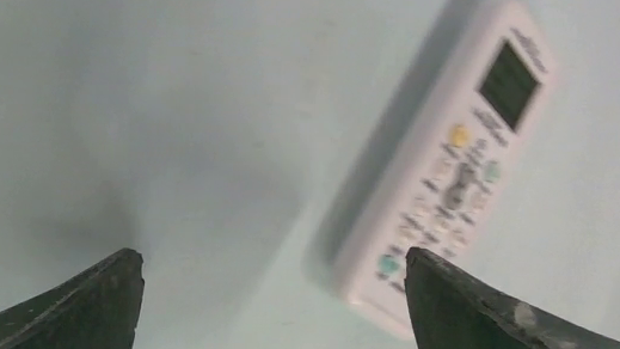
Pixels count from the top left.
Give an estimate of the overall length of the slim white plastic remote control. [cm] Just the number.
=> 13.1
